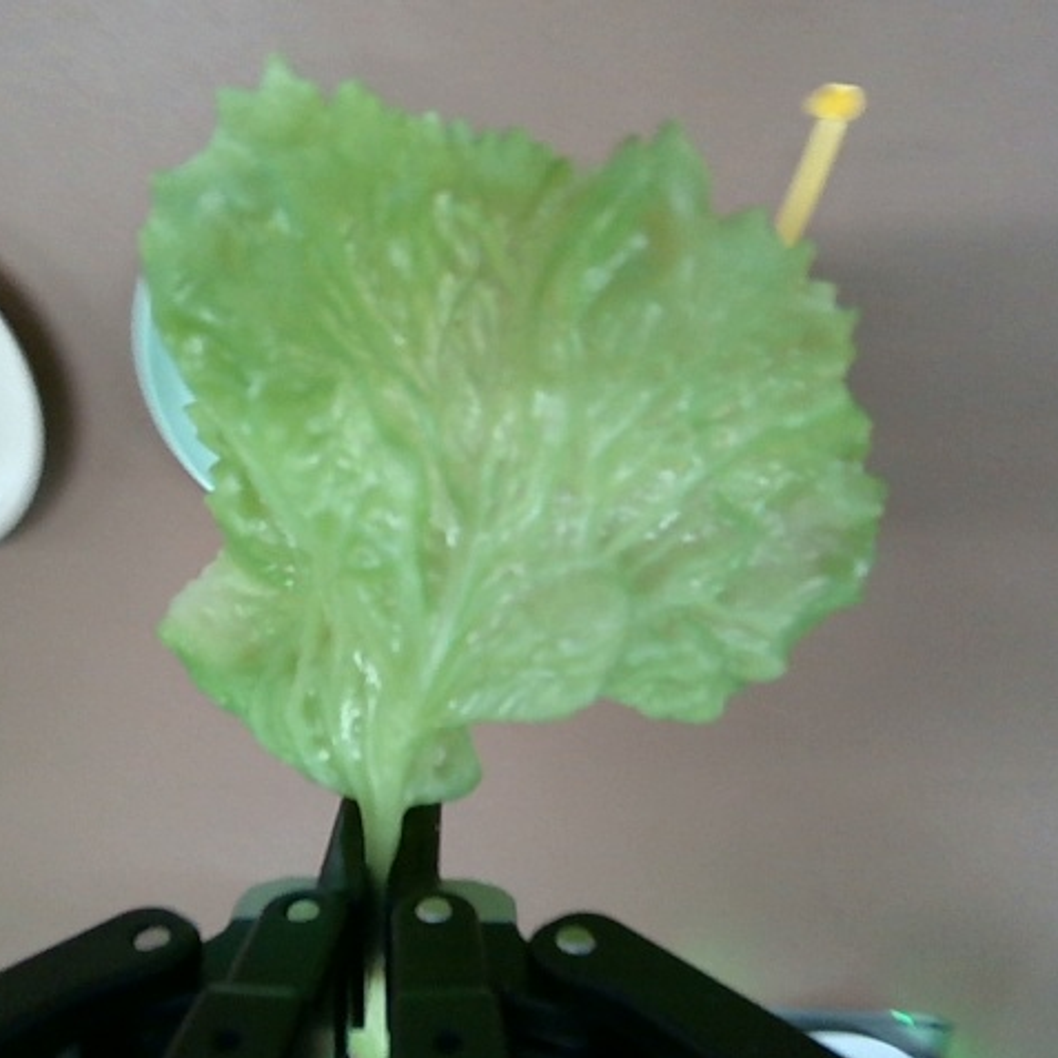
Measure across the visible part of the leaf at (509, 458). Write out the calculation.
Physical size ≈ 10.7 cm
Endpoints: (215, 472), (868, 441)
Size in the image = √((868 - 215)² + (472 - 441)²) = 654 px
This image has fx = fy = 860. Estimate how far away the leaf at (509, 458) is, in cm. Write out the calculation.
Distance = focal length · physical size / size in the image = 860 · 10.7 / 654 = 14.1 cm
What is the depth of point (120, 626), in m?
0.530
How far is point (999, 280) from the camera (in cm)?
39.8
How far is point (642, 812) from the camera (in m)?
0.563
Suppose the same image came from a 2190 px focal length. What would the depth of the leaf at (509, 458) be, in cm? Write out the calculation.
Distance = focal length · physical size / size in the image = 2190 · 10.7 / 654 = 35.8 cm
